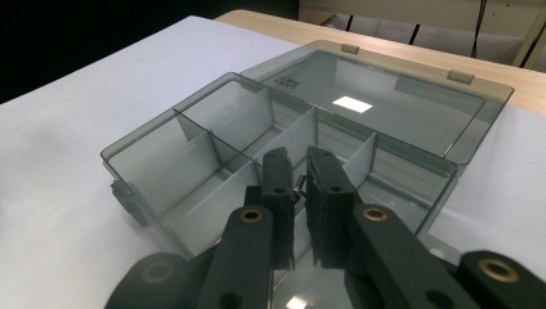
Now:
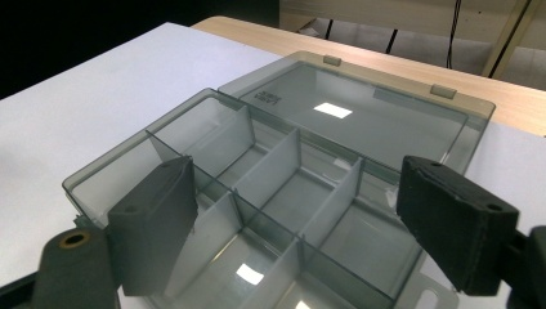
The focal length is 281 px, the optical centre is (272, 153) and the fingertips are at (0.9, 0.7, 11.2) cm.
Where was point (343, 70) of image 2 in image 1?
[361, 58]
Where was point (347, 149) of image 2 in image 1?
[361, 126]
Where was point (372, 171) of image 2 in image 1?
[386, 147]
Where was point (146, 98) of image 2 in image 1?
[172, 84]
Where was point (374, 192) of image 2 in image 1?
[386, 169]
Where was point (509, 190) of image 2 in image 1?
[522, 169]
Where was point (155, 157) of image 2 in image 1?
[181, 135]
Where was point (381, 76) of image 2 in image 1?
[400, 63]
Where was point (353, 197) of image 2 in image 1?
[367, 173]
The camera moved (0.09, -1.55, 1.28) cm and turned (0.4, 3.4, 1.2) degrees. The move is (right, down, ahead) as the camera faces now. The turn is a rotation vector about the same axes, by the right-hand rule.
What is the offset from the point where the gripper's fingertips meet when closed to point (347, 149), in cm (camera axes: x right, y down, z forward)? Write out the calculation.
Match in image 1: (361, 126)
Lens distortion: small
With the camera's turn undone = (361, 126) rotated by (-0.4, -3.4, -1.2) degrees = (342, 127)
Disparity in y = 127 − 149 = -22 px
Pixels from centre = 127 − 153 = -26 px
Depth = (focal length × move down − pixels from centre × move ahead) / disparity = (281 × (-1.55) − (-26) × 1.28) / (-22) = (-435.55 − (-33.28)) / (-22) = -402.27 / (-22) = 18.3 cm
Right of the camera = (x − centre x) × depth / focal length = (347 − 272) × 18.3 / 281 = 4.9 cm
Down from the camera = (y − centre y) × depth / focal length = (149 − 153) × 18.3 / 281 = -0.3 cm
Offset = (right, down, depth) − fingertips = (4.9, -0.3, 18.3) − (0.9, 0.7, 11.2) = (4.0, -1.0, 7.1) cm
Is that point where the fingertips would close? no
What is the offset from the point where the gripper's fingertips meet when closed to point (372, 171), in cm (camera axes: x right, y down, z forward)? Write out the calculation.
Match in image 1: (386, 147)
Lens distortion: small
With the camera's turn undone = (386, 147) rotated by (-0.4, -3.4, -1.2) degrees = (367, 147)
Disparity in y = 147 − 171 = -24 px
Pixels from centre = 147 − 153 = -6 px
Depth = (focal length × move down − pixels from centre × move ahead) / disparity = (281 × (-1.55) − (-6) × 1.28) / (-24) = (-435.55 − (-7.68)) / (-24) = -427.87 / (-24) = 17.8 cm
Right of the camera = (x − centre x) × depth / focal length = (372 − 272) × 17.8 / 281 = 6.3 cm
Down from the camera = (y − centre y) × depth / focal length = (171 − 153) × 17.8 / 281 = 1.1 cm
Offset = (right, down, depth) − fingertips = (6.3, 1.1, 17.8) − (0.9, 0.7, 11.2) = (5.4, 0.4, 6.6) cm
Is that point where the fingertips would close? no
